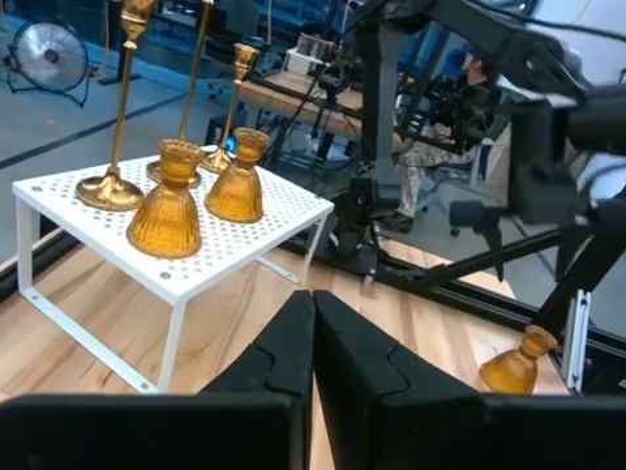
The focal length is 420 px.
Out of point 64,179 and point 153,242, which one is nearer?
point 153,242

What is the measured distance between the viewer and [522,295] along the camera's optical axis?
2859 millimetres

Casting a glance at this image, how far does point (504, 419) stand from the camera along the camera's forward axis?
3.6 centimetres

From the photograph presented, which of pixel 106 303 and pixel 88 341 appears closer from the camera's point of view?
pixel 88 341

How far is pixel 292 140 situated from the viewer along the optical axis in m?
3.37

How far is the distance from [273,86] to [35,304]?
1800 millimetres

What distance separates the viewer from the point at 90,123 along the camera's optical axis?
124.97 inches

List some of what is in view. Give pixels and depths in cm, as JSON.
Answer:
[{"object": "stand", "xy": [64, 196], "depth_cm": 40.6}]

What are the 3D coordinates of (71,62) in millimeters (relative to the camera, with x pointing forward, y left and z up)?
(3296, 1998, 1429)

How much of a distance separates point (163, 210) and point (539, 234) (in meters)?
0.61

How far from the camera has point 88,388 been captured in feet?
1.28

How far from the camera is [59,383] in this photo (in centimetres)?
38.4

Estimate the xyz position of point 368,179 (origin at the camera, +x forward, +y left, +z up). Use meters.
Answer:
(0.675, -0.085, 0.087)

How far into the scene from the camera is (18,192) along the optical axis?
39.6 cm

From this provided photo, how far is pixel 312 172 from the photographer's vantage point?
2.56 m

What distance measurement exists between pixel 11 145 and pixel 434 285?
2.76 m

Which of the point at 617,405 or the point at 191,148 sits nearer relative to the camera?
the point at 617,405

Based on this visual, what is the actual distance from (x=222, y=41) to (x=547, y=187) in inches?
169.47
